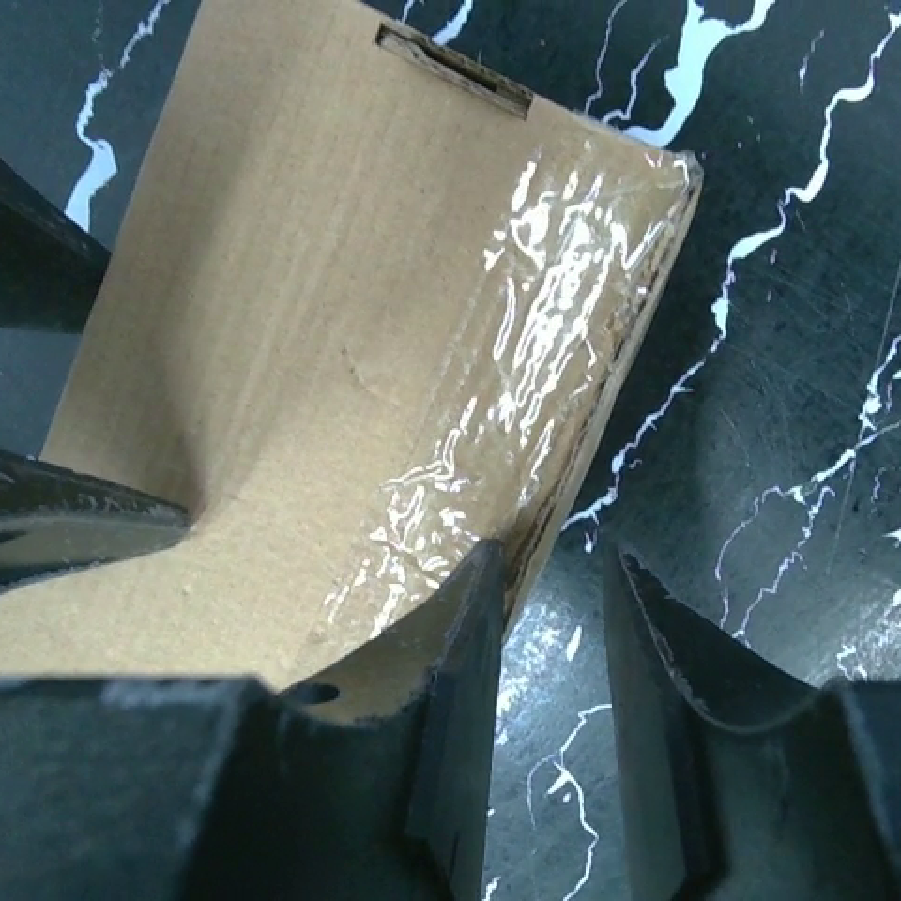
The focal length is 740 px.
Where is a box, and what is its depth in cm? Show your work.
Pixel: (372, 314)
Opposite edges: (93, 311), (574, 488)
Size in the image = sqrt((574 - 93)^2 + (488 - 311)^2) = 513 px
Actual size: about 9.9 cm
Depth = focal length * actual size / size in the image = 740 * 9.9 / 513 = 14.3 cm
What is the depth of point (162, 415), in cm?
14.4
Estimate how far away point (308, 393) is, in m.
0.14
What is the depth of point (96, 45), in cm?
17.8
